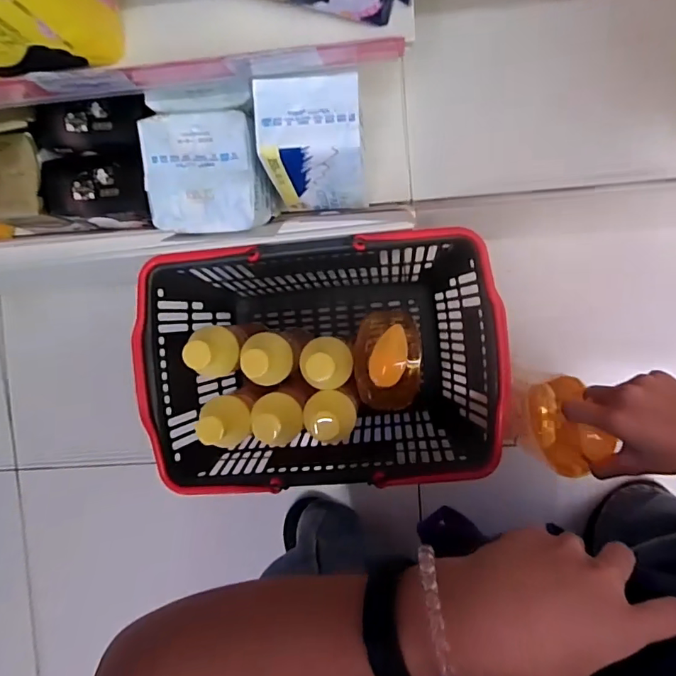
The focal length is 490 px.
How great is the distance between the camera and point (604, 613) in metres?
0.23

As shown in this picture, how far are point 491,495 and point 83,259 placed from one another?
2.494 ft

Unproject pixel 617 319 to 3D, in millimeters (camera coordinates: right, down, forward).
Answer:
(512, -34, 887)

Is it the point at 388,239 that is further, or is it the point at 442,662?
the point at 388,239

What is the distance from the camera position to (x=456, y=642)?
20.7 cm

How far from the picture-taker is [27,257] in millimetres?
776

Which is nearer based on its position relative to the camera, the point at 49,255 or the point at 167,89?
the point at 167,89

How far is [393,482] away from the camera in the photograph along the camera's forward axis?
49.5 cm

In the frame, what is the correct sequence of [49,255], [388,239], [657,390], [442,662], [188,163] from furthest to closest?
[49,255] > [388,239] > [657,390] > [188,163] > [442,662]

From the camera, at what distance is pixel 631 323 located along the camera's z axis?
876 mm

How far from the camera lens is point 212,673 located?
0.26m

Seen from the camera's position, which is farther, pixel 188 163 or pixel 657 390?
pixel 657 390

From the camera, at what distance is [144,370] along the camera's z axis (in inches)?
20.55

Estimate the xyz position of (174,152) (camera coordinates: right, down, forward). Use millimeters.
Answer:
(-117, -133, 357)

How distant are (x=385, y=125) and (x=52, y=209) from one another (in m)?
0.28

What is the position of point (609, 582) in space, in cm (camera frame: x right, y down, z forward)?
(13.8, 12.5, 24.6)

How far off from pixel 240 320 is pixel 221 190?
38.0 cm

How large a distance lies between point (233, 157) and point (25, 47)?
129mm

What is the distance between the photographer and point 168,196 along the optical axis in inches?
14.38

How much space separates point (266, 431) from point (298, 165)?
9.89 inches

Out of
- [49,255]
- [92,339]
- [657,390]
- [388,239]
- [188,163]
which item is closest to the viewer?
[188,163]

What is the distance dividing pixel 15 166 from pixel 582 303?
87.6cm

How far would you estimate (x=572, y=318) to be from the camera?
91.7 centimetres
